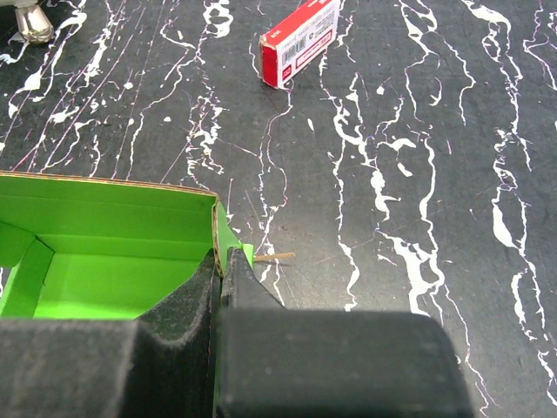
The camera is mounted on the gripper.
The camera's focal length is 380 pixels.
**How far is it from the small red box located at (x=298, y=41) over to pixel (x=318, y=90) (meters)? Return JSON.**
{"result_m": 0.037}

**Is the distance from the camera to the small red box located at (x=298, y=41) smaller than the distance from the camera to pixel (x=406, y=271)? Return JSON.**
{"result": false}

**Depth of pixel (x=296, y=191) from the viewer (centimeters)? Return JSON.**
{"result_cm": 24.3}

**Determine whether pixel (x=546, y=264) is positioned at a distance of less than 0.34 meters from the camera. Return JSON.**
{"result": true}

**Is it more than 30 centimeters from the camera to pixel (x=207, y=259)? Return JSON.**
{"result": false}

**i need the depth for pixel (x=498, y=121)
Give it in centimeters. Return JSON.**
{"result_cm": 26.9}

